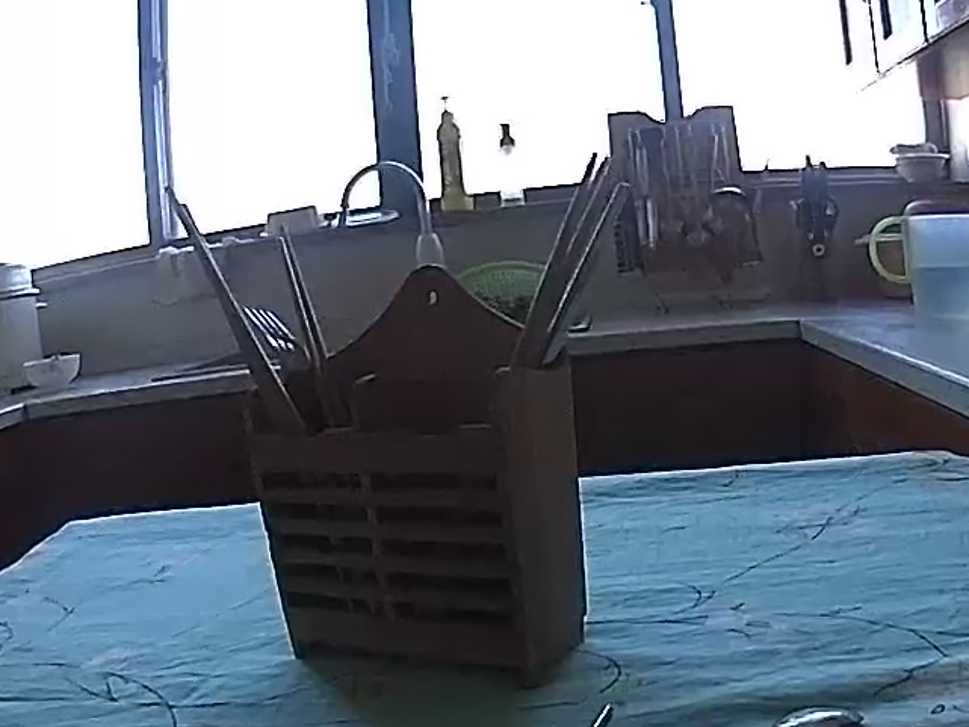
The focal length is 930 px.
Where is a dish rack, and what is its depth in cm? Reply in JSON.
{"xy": [421, 528], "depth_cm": 39.1}
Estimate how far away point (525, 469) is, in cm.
38.2
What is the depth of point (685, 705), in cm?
35.7
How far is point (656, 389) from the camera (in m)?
1.441
